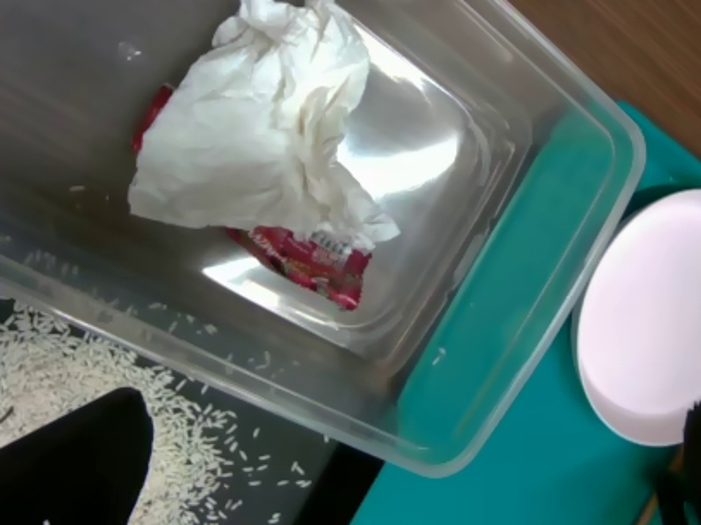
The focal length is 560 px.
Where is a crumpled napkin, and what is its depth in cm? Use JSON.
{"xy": [272, 107], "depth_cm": 25.9}
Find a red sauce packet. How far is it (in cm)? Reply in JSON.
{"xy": [305, 255], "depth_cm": 27.2}
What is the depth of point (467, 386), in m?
0.35
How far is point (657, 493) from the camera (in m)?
0.43
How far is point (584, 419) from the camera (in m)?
0.40
